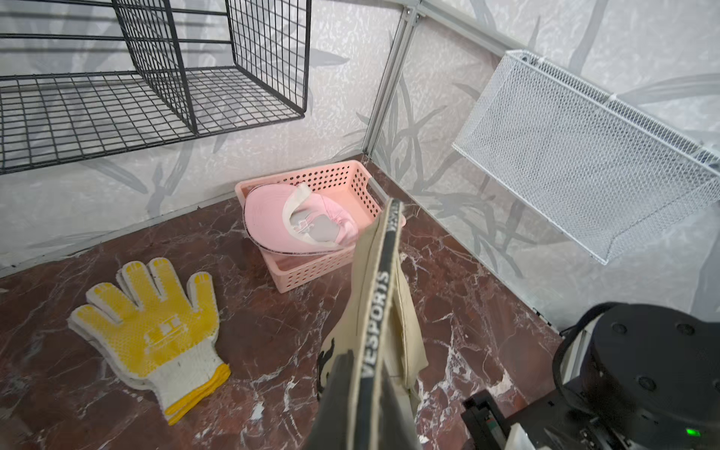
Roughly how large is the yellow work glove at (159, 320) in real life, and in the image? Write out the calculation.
Real size ≈ 23.0 cm
Opposite edges: (117, 277), (221, 384)
Apparent size = √((221 - 117)² + (384 - 277)²) = 149 px
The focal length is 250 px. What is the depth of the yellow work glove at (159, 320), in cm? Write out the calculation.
Distance from the camera = focal length · real size / apparent size = 250 · 23.0 / 149 = 38.6 cm
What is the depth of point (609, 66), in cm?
43.3
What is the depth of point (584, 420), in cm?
17.2
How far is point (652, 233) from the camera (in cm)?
43.7
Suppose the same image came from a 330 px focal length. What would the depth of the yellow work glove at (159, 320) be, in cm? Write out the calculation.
Distance from the camera = focal length · real size / apparent size = 330 · 23.0 / 149 = 50.9 cm
